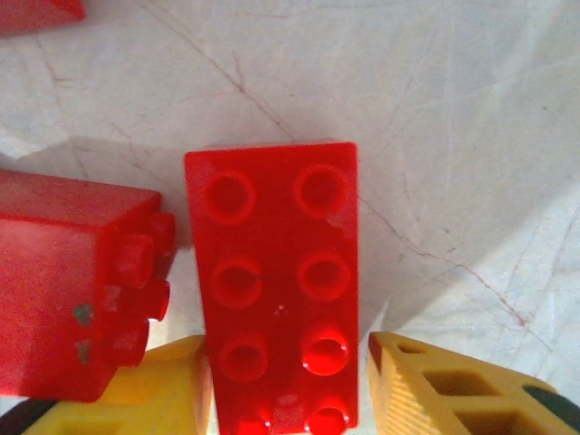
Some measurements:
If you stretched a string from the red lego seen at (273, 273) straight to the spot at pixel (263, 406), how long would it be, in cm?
2.9 centimetres.
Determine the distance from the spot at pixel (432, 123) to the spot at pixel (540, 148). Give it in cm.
2.8 centimetres.
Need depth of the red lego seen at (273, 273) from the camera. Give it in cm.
6.6 centimetres.
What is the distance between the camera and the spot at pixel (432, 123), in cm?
8.2 centimetres.
